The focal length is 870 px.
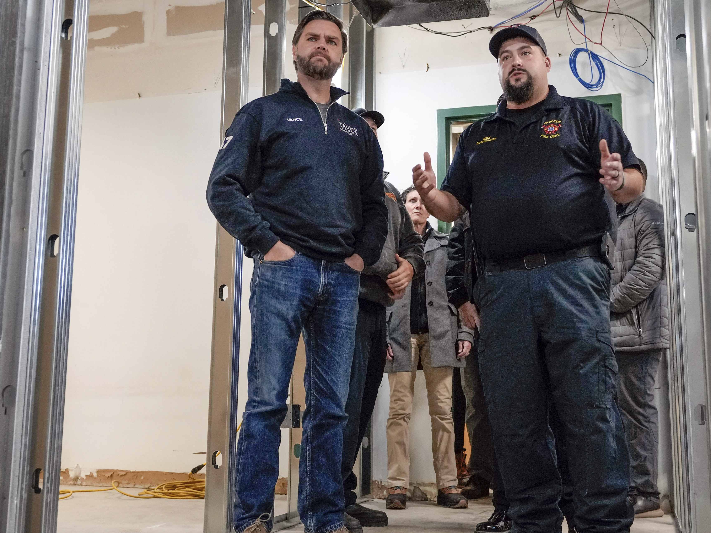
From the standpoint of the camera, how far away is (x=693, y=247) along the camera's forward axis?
262cm

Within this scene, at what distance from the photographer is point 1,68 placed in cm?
208

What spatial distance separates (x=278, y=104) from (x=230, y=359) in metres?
0.93

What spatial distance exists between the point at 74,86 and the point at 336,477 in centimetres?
145

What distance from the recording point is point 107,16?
583cm

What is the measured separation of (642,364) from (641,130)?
1394 millimetres

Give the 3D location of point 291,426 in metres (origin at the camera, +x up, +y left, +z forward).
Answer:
(-0.64, 0.26, 3.48)

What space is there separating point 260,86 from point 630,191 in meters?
3.18

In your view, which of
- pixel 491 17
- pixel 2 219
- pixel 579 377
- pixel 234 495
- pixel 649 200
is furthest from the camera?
pixel 491 17

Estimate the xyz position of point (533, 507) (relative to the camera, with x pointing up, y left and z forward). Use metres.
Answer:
(-0.73, -0.54, 2.66)

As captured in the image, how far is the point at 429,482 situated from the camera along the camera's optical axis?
468 centimetres

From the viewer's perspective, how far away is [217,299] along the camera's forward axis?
317 cm

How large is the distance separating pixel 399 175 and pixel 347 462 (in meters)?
2.05

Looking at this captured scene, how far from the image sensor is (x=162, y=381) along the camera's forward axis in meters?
5.25

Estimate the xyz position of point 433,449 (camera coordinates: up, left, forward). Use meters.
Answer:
(-0.91, -0.39, 4.38)

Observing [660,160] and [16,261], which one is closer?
[16,261]

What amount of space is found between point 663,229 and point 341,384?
192 centimetres

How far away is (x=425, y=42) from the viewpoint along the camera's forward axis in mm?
5114

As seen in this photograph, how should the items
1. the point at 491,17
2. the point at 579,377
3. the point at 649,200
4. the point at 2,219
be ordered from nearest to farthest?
the point at 2,219 → the point at 579,377 → the point at 649,200 → the point at 491,17

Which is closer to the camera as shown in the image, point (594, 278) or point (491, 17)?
point (594, 278)

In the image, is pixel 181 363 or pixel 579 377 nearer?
pixel 579 377

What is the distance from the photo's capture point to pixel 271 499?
2713mm

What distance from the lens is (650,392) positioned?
4.03 m
